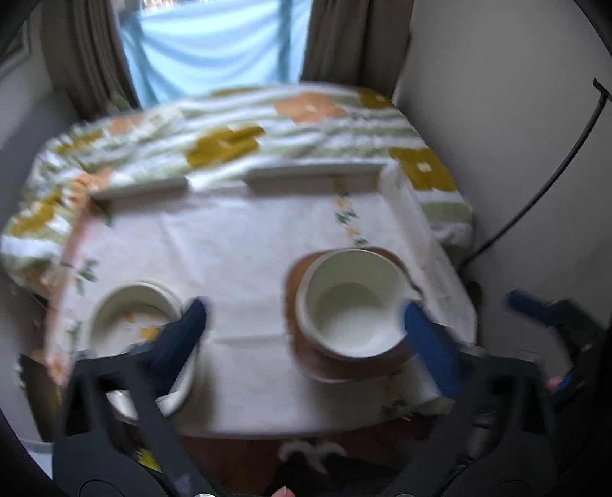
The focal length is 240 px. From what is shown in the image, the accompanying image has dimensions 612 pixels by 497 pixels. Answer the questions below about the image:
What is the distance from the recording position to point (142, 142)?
2.515ft

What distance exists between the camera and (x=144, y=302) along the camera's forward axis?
0.805ft

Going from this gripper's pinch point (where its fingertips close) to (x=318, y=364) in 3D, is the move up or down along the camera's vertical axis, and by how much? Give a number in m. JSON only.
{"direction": "down", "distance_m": 0.084}

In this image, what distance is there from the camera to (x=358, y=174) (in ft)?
1.357

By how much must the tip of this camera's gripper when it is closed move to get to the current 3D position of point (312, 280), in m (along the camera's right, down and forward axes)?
(0.007, 0.010, 0.098)

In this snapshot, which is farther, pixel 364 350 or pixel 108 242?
pixel 108 242

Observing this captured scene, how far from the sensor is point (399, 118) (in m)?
0.939

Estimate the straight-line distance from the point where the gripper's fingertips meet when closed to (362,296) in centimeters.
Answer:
14.8

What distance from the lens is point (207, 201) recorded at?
37.6cm

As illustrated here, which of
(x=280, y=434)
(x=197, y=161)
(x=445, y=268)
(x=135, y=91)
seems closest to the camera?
(x=280, y=434)

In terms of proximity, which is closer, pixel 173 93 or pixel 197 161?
pixel 197 161

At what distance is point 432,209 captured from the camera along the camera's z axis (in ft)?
2.090

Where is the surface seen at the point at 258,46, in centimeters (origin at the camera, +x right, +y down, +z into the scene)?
(-28.4, -112.3, 105.8)

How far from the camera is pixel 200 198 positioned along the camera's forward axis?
0.378 m

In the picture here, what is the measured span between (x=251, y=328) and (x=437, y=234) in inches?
22.62

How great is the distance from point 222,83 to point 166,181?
4.013ft

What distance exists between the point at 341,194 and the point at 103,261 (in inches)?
17.40

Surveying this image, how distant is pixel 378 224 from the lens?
369mm

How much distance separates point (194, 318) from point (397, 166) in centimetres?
36.8

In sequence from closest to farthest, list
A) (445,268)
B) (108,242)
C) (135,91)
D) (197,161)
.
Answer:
1. (445,268)
2. (108,242)
3. (197,161)
4. (135,91)

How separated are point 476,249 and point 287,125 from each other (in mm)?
890

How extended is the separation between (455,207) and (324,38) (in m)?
1.076

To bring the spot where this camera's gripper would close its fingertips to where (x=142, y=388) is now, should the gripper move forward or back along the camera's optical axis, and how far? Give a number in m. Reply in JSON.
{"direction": "back", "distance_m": 0.084}

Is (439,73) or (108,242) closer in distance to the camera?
(108,242)

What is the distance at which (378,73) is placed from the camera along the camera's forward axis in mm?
1110

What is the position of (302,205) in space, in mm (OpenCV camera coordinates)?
(-5, -48, 383)

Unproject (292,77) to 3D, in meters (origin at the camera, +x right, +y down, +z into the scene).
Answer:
(-0.083, -0.997, 1.263)
